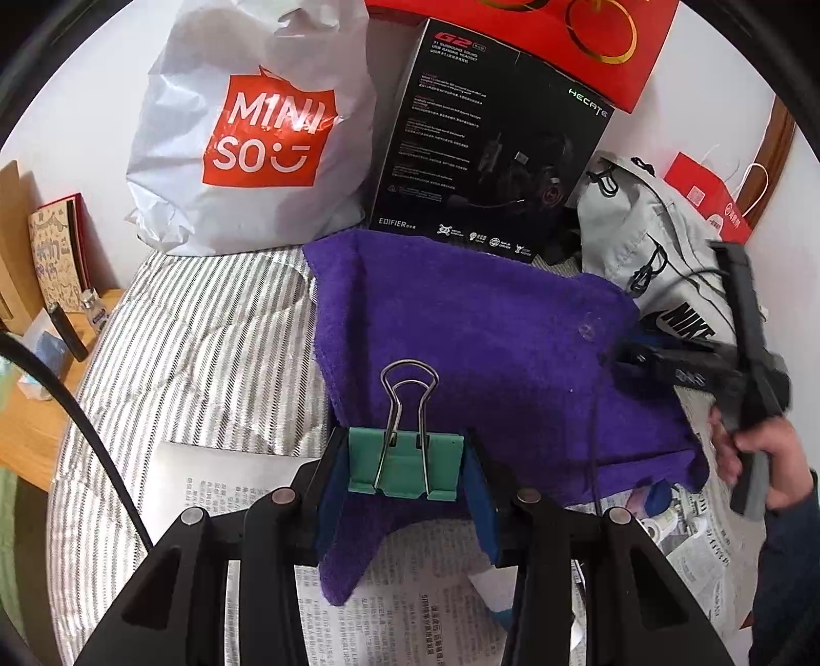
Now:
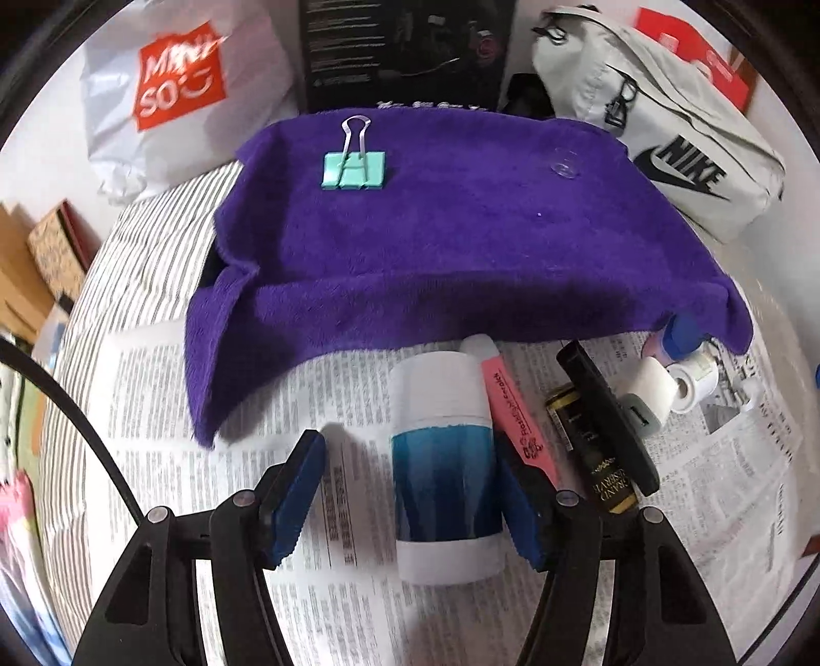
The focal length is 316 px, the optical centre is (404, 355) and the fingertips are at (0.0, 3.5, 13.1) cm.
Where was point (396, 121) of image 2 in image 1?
[464, 267]
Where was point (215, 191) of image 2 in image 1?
[272, 286]
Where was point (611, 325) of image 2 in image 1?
[605, 489]
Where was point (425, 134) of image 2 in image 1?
[486, 285]
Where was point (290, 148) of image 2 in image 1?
[368, 272]
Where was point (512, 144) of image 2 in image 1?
[552, 306]
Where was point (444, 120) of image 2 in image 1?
[506, 275]
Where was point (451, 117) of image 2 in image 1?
[512, 271]
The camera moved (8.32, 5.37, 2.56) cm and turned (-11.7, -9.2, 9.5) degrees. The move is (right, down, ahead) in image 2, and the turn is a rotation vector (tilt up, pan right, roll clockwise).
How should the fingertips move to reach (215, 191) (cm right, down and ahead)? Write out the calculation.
Match in image 1: (272, 286)
Lens distortion: too large to triangulate
Depth by eye ≈ 20.9 cm
Right of the camera ≈ -16.4 cm
Down from the camera ≈ -14.2 cm
Offset = (right, down, depth) - fingertips = (-16.4, -14.2, 20.9) - (0.0, 3.5, 13.1) = (-16.4, -17.7, 7.8) cm
Would the fingertips close on that exact spot? no
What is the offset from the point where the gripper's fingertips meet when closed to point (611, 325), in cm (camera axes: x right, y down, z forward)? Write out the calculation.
Match in image 1: (605, 489)
Lens distortion: too large to triangulate
Depth by eye ≈ 14.0 cm
Right of the camera ≈ 10.9 cm
Down from the camera ≈ -1.6 cm
Offset = (right, down, depth) - fingertips = (10.9, -1.6, 14.0) - (0.0, 3.5, 13.1) = (10.9, -5.1, 0.9) cm
Would the fingertips close on that exact spot? no
